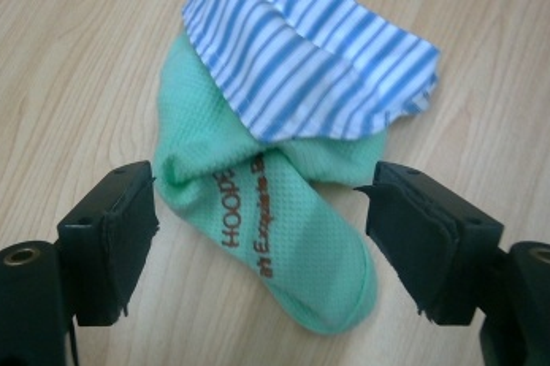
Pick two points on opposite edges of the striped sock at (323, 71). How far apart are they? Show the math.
Real size ≈ 10.9 cm
Endpoints: (208, 71), (436, 71)
Apparent size = 436 - 208 = 228 px
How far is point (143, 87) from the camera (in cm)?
19.5
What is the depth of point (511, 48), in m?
0.167
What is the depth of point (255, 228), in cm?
14.1
